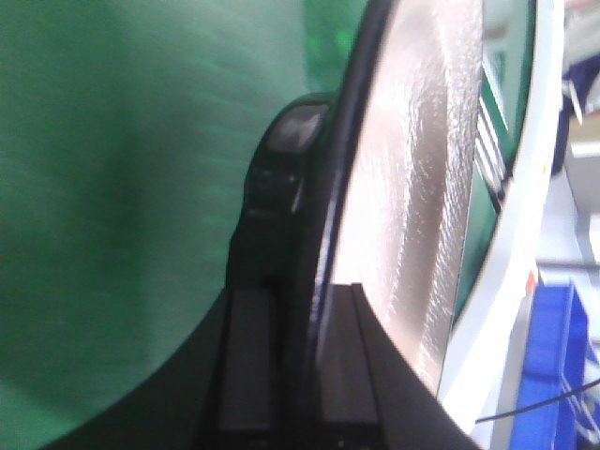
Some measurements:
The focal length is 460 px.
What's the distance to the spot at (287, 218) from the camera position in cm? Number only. 9.9
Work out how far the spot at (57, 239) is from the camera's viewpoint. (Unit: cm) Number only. 19.9
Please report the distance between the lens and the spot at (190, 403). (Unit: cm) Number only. 6.8
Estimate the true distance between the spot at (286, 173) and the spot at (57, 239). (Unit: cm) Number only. 13.7
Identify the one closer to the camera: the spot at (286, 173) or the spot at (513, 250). spot at (286, 173)
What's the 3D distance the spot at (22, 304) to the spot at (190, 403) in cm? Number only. 15.2
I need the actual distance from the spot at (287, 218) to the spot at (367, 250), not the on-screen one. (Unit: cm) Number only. 13.0
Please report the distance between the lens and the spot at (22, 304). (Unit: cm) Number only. 18.8
